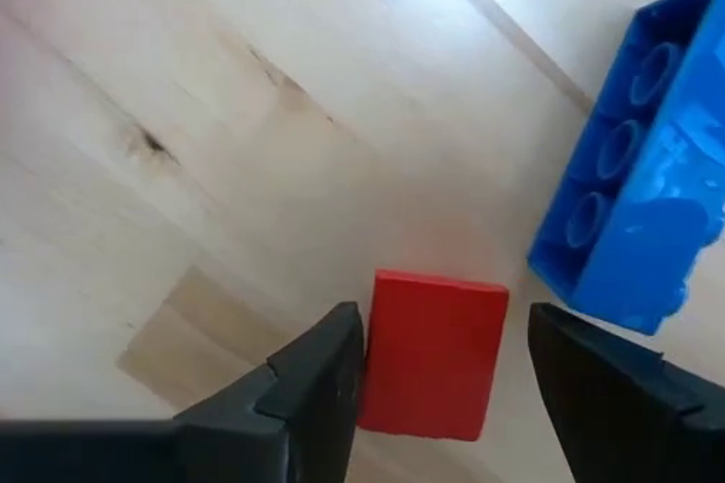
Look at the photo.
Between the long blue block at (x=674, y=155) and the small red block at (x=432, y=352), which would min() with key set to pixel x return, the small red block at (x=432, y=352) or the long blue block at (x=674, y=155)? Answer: The small red block
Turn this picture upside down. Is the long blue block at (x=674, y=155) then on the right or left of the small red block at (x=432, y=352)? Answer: Left
